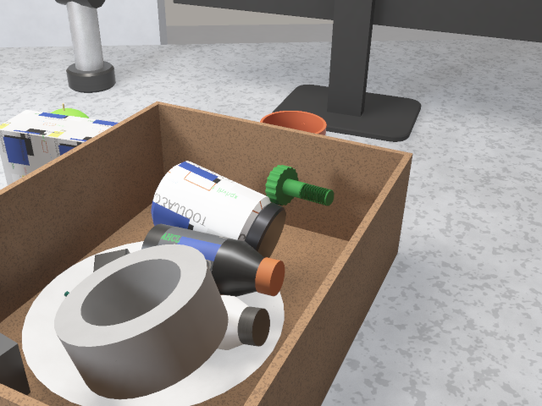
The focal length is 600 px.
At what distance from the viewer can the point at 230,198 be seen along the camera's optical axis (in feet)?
1.793

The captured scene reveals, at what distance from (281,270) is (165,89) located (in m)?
0.658

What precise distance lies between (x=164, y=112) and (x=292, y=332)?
0.395 metres

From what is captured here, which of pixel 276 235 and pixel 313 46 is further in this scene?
pixel 313 46

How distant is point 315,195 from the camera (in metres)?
0.557

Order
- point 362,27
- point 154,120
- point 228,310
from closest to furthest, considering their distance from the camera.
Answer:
point 228,310 → point 154,120 → point 362,27

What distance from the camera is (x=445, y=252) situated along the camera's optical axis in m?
0.657

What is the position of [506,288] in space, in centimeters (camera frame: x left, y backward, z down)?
(-23.6, -60.6, 8.5)

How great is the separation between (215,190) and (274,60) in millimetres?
735

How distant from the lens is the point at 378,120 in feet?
3.097

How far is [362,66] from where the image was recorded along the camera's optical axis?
0.915 meters

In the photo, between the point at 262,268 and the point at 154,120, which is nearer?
the point at 262,268

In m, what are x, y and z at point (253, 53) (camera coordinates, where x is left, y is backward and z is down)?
(0.036, -1.266, -0.313)

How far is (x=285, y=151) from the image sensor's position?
64.8cm

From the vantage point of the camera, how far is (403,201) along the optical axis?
60.9 cm

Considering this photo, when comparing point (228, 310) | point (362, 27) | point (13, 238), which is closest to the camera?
point (228, 310)

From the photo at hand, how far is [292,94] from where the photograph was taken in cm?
103.6

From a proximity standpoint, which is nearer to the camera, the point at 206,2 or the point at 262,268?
the point at 262,268

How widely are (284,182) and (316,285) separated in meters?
0.109

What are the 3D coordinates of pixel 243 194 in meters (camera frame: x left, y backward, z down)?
(0.025, -0.552, -0.007)

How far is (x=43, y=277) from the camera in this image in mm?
583

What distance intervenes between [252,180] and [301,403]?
12.61 inches

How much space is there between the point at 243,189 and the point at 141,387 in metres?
0.216
